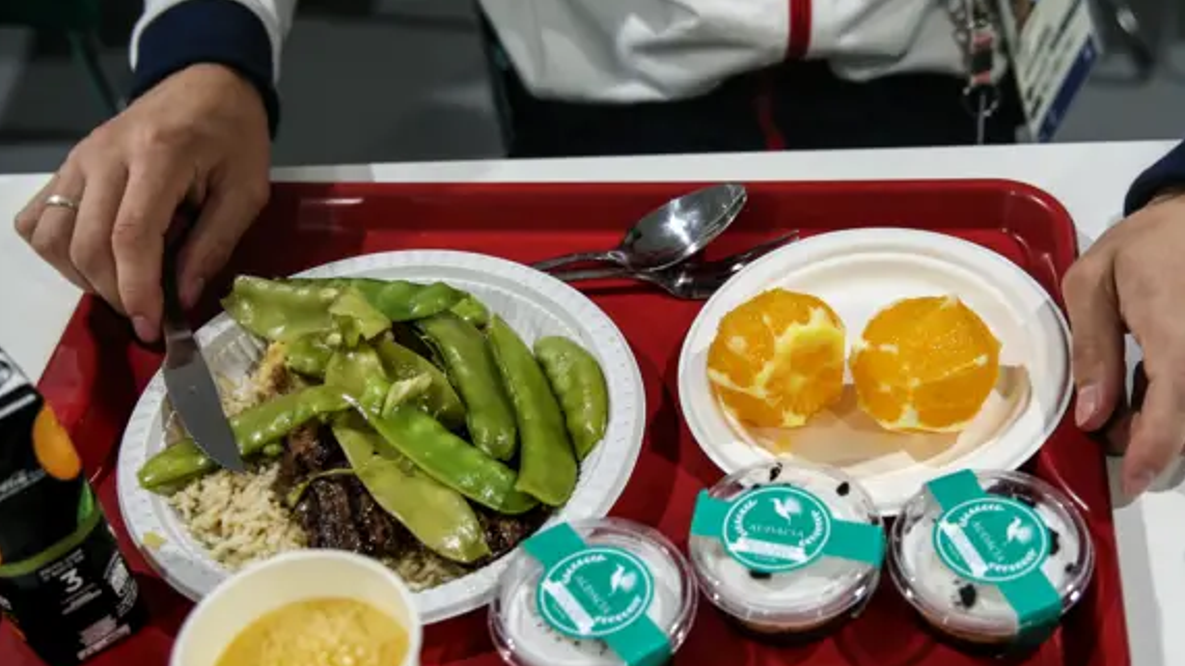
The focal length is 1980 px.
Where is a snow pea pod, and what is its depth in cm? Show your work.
Position in the image: (245, 436)
Edges: (140, 482), (341, 391)
Span in the image = √((341 - 140)² + (482 - 391)²) = 221 px
Physical span ≈ 9.6 cm
Distance from the camera = focal length · physical span / span in the image = 1980 · 9.6 / 221 = 86.0 cm
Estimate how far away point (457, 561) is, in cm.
81.9
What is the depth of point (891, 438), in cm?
85.5
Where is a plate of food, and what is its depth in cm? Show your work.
Position in the image: (393, 426)
Edges: (119, 480), (638, 376)
Span in the image = √((638 - 119)² + (480 - 376)²) = 529 px
Physical span ≈ 23.0 cm
Distance from the camera = focal length · physical span / span in the image = 1980 · 23.0 / 529 = 86.1 cm
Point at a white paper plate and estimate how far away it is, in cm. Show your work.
Position in the image: (422, 266)
Edges: (119, 490), (625, 349)
Span in the image = √((625 - 119)² + (490 - 349)²) = 525 px
Physical span ≈ 23.2 cm
Distance from the camera = focal length · physical span / span in the image = 1980 · 23.2 / 525 = 87.5 cm
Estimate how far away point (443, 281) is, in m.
0.930
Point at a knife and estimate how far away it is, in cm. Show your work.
Position in the image: (191, 366)
Edges: (179, 210), (221, 465)
Span in the image = √((221 - 179)² + (465 - 210)²) = 258 px
Physical span ≈ 11.5 cm
Distance from the camera = focal length · physical span / span in the image = 1980 · 11.5 / 258 = 88.3 cm
